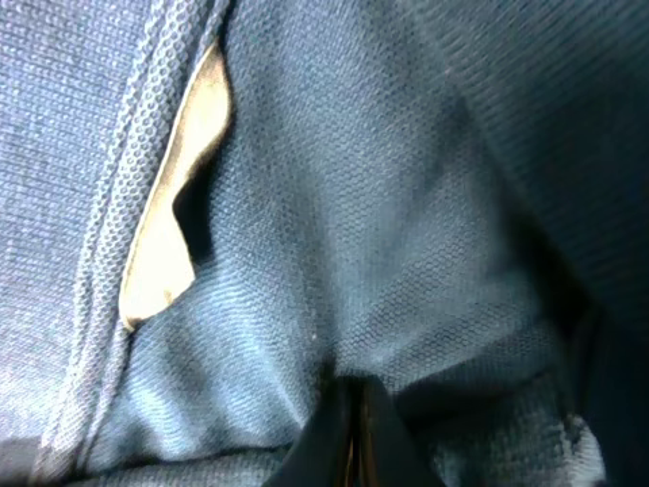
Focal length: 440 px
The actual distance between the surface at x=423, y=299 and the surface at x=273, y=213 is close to three centimetres.
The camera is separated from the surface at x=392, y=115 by eight centimetres.
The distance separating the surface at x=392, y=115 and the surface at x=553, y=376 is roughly seven centimetres.
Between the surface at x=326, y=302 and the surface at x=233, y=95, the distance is four centimetres.
